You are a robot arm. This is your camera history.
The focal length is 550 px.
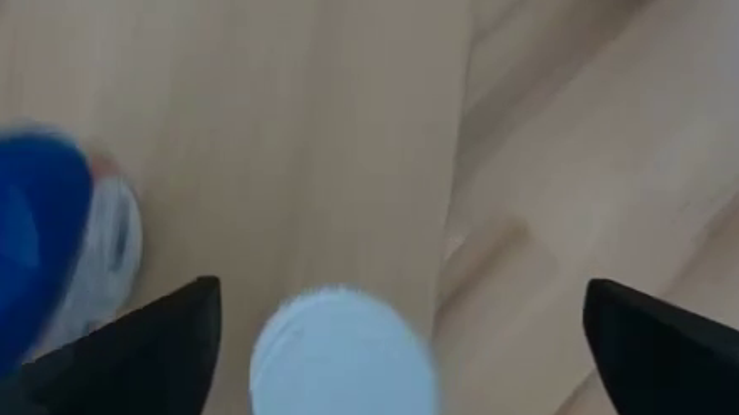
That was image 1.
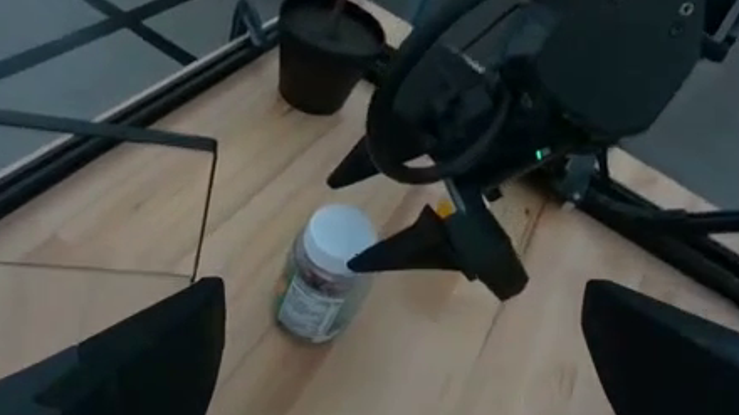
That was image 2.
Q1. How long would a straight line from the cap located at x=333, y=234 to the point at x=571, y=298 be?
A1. 32.3 cm

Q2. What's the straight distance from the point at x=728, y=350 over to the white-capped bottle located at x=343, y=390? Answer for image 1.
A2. 7.9 cm

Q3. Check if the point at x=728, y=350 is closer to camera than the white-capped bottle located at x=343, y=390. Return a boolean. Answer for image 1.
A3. True

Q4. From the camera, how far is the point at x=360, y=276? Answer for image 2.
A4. 38.6 cm

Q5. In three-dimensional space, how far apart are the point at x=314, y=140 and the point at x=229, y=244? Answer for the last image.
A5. 17.8 cm

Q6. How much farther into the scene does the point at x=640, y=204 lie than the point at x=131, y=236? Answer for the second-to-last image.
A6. 11.1 cm

